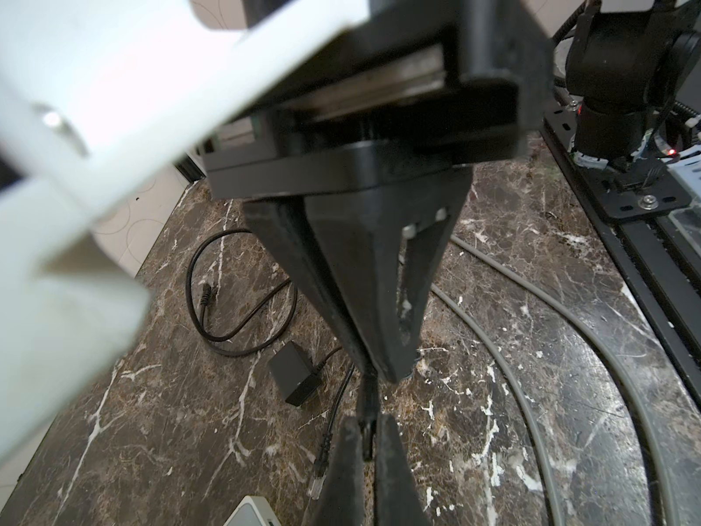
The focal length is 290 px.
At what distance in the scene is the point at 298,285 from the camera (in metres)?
0.104

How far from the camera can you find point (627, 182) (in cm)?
28.5

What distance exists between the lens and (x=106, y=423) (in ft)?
1.282

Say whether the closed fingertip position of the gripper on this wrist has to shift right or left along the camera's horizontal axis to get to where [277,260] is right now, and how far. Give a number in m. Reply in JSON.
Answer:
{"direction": "left", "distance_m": 0.029}

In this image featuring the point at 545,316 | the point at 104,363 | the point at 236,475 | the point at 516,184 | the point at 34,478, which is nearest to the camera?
the point at 104,363

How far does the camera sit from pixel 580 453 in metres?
0.202

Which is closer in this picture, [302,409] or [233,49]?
[233,49]

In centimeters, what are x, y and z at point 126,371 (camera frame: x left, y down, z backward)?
(31.4, 14.3, -43.2)

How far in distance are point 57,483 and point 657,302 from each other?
658mm

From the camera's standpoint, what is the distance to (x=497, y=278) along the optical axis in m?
0.299

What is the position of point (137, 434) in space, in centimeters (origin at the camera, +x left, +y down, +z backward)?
(25.1, 19.0, -36.2)

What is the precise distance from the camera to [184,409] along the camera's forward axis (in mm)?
356

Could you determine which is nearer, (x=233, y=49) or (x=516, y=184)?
(x=233, y=49)

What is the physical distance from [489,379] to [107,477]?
1.391 ft

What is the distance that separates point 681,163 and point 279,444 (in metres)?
0.488

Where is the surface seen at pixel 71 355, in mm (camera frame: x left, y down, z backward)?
(32, 10, -36)

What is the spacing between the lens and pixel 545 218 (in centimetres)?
31.7

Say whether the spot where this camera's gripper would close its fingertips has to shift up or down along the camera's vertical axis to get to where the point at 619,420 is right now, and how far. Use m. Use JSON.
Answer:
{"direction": "down", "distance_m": 0.056}

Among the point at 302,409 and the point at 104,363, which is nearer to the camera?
the point at 104,363

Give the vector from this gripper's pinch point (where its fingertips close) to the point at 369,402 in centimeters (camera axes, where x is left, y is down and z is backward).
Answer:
(-0.2, -0.8, -0.4)

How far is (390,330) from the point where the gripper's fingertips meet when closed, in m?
0.032

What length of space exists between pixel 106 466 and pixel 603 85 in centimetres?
63.7

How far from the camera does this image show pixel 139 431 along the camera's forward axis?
364mm

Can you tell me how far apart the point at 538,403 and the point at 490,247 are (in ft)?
0.505

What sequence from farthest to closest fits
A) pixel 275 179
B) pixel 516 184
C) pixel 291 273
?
pixel 516 184
pixel 291 273
pixel 275 179

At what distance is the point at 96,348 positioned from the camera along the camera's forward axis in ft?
0.124

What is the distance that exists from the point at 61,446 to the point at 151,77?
545 mm
